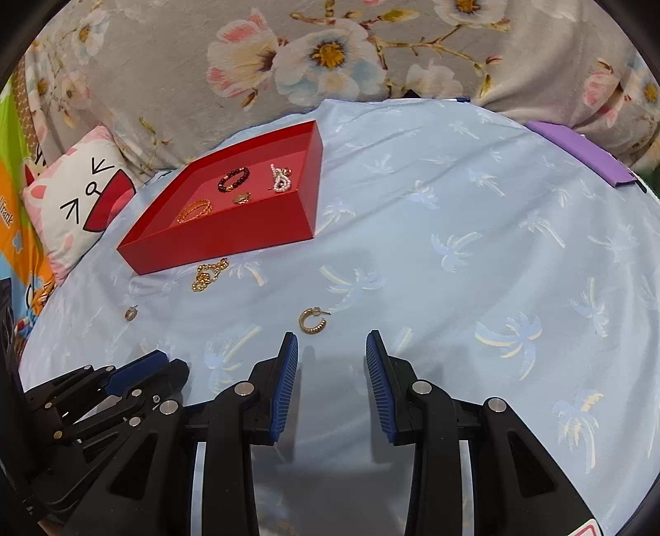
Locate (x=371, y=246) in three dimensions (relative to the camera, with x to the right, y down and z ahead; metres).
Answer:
(0.031, -0.024, 0.198)

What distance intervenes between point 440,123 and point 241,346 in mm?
408

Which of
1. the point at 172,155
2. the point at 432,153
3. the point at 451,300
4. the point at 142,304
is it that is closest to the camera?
the point at 451,300

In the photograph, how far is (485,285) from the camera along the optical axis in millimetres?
148

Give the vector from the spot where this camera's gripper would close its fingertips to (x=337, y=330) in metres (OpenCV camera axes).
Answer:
(0.002, -0.004, 0.026)

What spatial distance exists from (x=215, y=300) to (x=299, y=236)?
3.56 inches

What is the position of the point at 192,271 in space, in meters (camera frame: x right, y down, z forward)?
(-0.141, -0.006, 0.233)

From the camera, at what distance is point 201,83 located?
0.385m

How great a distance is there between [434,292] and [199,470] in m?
0.183

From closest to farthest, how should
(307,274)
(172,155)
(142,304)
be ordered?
(307,274) < (142,304) < (172,155)

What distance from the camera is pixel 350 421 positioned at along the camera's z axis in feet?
0.377

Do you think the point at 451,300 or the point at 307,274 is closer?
the point at 451,300

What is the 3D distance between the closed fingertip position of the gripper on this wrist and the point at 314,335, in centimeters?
3.0

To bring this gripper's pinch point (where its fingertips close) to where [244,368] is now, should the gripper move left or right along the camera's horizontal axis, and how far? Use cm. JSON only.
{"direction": "left", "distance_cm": 5.7}

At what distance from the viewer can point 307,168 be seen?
0.226 metres

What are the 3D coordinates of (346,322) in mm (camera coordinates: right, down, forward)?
(9, 28, 157)

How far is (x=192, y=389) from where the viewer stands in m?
0.144

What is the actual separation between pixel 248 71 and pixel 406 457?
2.048ft

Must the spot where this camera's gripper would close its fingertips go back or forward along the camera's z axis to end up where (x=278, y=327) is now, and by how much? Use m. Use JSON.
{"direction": "forward", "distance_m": 0.037}

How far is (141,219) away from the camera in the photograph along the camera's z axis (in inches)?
10.60

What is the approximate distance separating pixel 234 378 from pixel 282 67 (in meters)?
0.547

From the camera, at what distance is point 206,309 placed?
19.3cm

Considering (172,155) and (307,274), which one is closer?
(307,274)

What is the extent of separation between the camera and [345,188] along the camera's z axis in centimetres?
27.0

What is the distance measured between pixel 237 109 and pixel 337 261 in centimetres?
50.5

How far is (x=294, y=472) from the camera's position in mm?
100

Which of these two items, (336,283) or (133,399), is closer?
(133,399)
